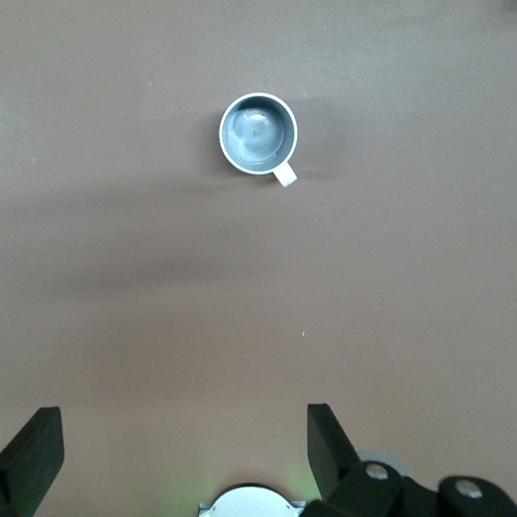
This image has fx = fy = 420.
The separation between the fingertips and the cup at (x=260, y=134) measures 425 millimetres.
